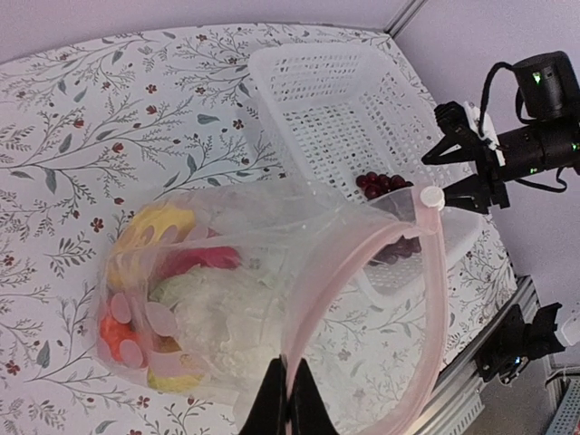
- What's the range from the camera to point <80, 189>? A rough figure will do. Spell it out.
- Three hundred nineteen millimetres
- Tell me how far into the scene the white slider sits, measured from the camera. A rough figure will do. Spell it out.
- One hundred eighty-three millimetres
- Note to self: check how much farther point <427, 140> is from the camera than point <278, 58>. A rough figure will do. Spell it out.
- Eighty millimetres
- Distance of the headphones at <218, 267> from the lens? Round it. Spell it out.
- No headphones in this image
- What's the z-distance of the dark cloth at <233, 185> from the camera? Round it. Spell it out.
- Not visible
